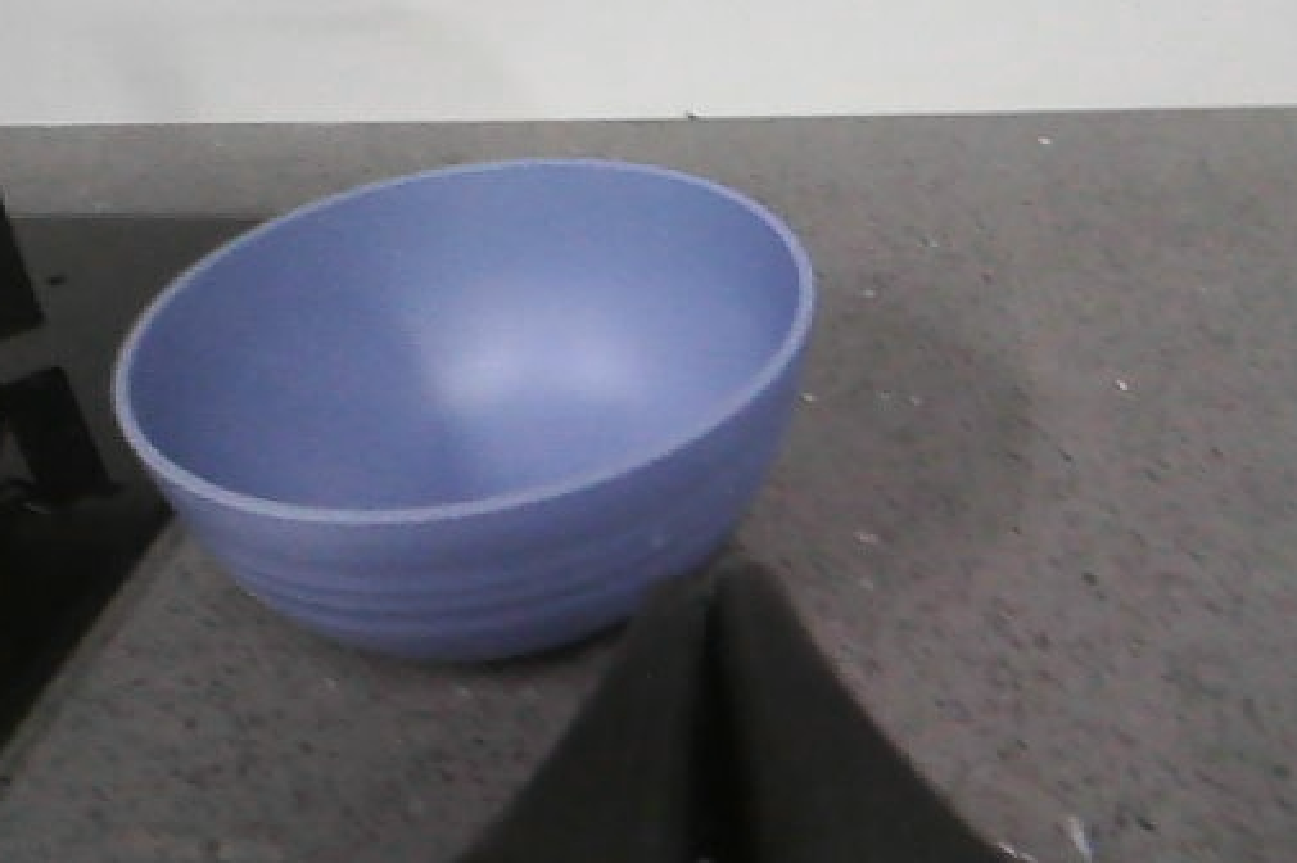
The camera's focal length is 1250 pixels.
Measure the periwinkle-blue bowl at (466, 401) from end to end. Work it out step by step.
Physical size ~ 12.4 cm
Opposite edges: (165, 490), (808, 329)
Size in the image = sqrt((808 - 165)**2 + (490 - 329)**2) = 663 px
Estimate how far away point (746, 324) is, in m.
0.304
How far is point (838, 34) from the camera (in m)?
0.534
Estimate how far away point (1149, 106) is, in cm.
54.1
